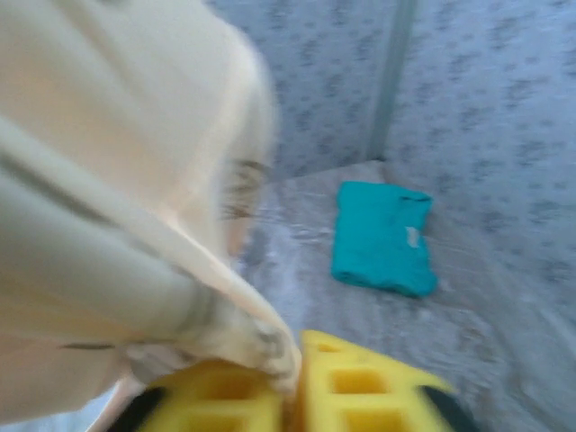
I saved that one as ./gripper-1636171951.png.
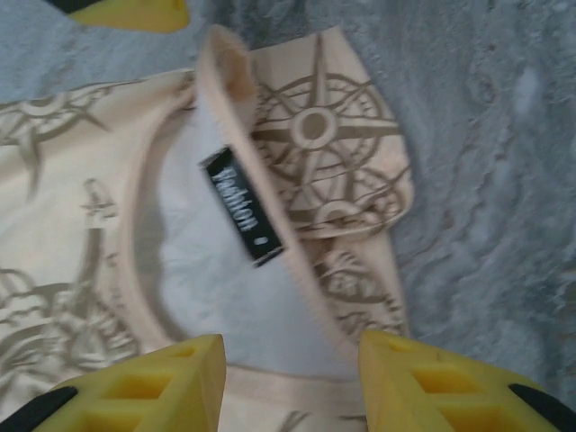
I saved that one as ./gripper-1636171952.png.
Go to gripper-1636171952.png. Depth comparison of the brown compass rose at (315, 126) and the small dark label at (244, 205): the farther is the brown compass rose.
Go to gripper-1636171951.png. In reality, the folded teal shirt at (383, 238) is 14.2 cm wide.
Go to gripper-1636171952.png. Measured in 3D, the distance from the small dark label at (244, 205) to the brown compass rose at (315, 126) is 6.3 cm.
